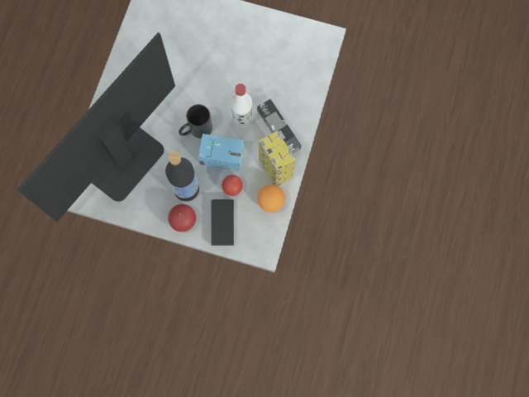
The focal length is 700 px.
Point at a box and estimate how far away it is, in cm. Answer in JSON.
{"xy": [278, 124], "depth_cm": 208.0}
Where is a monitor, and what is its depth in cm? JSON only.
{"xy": [107, 139], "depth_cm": 181.4}
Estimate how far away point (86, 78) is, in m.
3.150
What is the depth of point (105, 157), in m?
1.953
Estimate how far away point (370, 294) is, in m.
2.909
